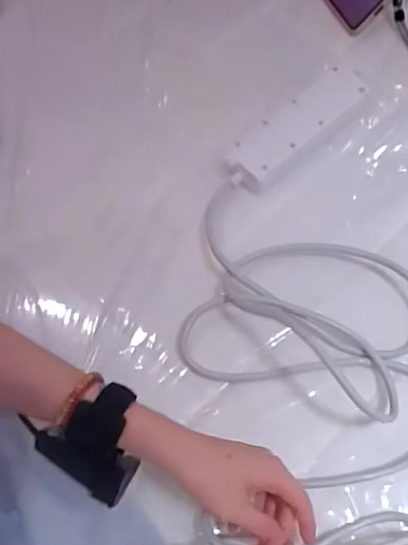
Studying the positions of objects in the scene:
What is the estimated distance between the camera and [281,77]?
2.132 feet

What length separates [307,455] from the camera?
45.3 cm

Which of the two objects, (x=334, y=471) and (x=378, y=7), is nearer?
(x=334, y=471)

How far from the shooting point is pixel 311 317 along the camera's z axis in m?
0.504

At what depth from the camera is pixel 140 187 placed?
0.628 m

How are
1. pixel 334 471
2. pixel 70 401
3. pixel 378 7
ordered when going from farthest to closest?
pixel 378 7 → pixel 334 471 → pixel 70 401

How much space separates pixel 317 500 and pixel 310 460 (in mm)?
35

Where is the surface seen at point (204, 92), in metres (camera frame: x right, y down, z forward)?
(0.004, -0.206, 0.677)

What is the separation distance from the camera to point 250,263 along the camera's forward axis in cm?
54.5

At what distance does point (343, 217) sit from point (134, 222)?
0.230m

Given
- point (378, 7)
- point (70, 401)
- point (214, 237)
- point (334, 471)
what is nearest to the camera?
point (70, 401)

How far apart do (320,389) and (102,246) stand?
0.294 metres

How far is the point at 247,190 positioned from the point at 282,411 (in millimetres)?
241

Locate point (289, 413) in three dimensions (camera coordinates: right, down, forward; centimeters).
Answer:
(7.7, 12.6, 46.6)

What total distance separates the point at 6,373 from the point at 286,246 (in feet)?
0.954

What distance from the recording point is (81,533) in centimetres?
39.8

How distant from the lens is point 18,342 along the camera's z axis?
38.0 cm

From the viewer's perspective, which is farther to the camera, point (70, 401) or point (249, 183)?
point (249, 183)

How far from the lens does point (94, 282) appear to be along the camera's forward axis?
0.625 meters

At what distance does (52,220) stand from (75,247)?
0.129 feet

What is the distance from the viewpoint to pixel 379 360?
0.487m

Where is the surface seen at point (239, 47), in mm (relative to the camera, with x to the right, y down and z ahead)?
(46, -270, 708)

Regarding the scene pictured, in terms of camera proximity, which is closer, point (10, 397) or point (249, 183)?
point (10, 397)
